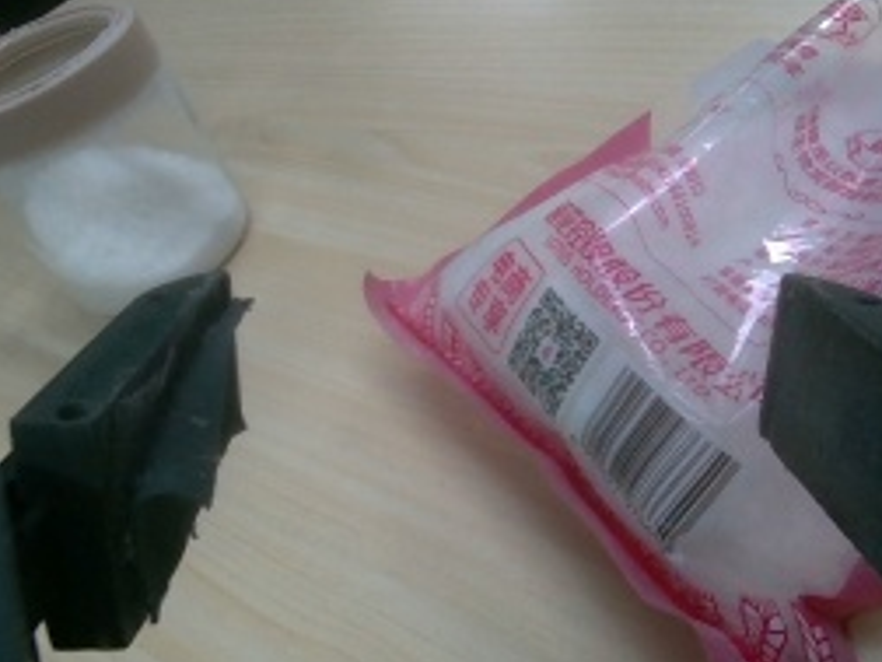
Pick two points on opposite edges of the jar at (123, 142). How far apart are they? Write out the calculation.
True size: about 7.1 cm
Opposite edges: (8, 212), (188, 104)
Apparent size = sqrt((188 - 8)^2 + (212 - 104)^2) = 210 px
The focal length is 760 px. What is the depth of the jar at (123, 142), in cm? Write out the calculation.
Distance = focal length * true size / apparent size = 760 * 7.1 / 210 = 25.7 cm
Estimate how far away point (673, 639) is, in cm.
15.7
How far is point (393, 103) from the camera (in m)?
0.35
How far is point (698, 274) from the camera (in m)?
0.16
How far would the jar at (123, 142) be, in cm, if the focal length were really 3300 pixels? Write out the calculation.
Distance = focal length * true size / apparent size = 3300 * 7.1 / 210 = 111.6 cm
